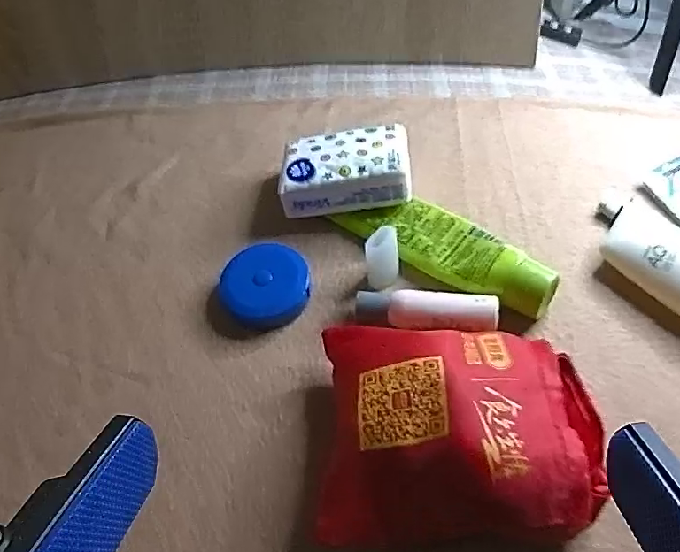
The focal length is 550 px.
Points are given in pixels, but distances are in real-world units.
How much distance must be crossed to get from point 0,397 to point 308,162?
235 millimetres

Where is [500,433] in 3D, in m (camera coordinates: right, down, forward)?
(0.061, 0.061, 0.199)

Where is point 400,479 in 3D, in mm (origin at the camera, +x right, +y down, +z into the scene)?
(23, 79, 201)

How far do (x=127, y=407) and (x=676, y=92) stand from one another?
49.5 centimetres

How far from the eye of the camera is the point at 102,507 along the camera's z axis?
0.088 m

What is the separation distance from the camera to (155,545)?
224mm

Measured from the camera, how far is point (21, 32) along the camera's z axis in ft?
1.390

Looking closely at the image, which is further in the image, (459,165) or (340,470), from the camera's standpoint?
(459,165)

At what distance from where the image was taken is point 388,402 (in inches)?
8.46

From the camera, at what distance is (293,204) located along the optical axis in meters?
0.316

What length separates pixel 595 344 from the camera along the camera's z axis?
0.268m

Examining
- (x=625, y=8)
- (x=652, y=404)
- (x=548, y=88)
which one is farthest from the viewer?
(x=625, y=8)

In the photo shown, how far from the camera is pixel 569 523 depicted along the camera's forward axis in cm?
18.8

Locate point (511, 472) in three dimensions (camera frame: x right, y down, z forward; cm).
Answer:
(6.4, 7.5, 19.0)

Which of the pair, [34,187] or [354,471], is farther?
[34,187]

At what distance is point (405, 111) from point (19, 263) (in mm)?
301

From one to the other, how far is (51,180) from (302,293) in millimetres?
241

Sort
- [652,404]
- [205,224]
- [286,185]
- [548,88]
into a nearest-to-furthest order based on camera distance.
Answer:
1. [652,404]
2. [286,185]
3. [205,224]
4. [548,88]

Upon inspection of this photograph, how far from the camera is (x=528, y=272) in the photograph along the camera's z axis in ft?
0.882

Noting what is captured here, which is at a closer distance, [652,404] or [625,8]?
[652,404]

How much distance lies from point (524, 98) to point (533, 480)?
11.99 inches

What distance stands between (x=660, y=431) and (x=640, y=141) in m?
0.232

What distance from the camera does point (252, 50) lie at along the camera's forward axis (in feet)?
1.433
